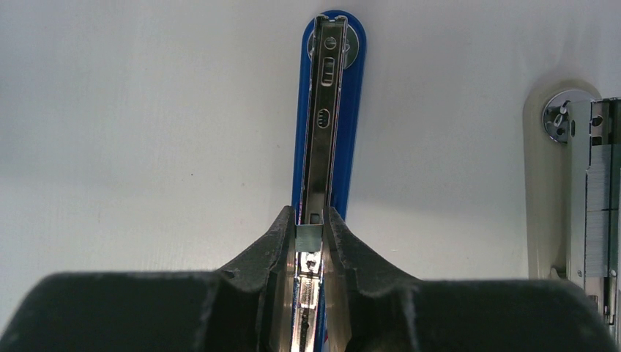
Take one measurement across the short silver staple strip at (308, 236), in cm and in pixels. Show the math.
Real size ≈ 1.3 cm
Edge pixels: (308, 224), (308, 251)
Apparent size = 251 - 224 = 27 px
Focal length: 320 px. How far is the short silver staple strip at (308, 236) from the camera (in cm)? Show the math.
Distance = focal length · real size / apparent size = 320 · 1.3 / 27 = 15.4 cm
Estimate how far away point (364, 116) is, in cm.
18.4
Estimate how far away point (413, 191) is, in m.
0.19
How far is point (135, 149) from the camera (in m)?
0.20
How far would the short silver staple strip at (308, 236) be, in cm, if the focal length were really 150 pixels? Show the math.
Distance = focal length · real size / apparent size = 150 · 1.3 / 27 = 7.2 cm
